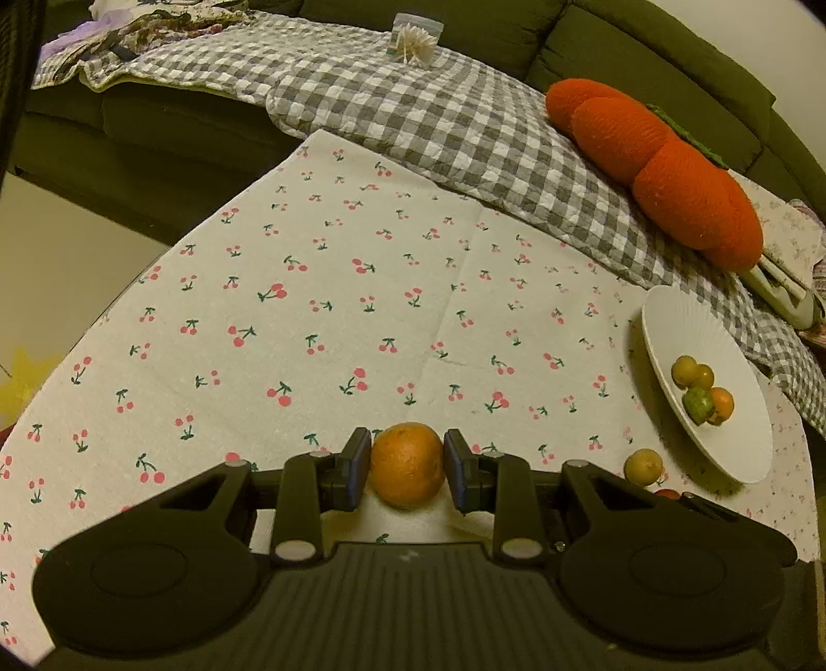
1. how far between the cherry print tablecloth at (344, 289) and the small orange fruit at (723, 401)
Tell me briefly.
It comes to 13.5 in.
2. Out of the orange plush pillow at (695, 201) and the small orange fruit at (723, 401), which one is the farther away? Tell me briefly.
The orange plush pillow sits farther back.
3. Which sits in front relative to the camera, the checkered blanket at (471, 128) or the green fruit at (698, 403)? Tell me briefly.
the green fruit
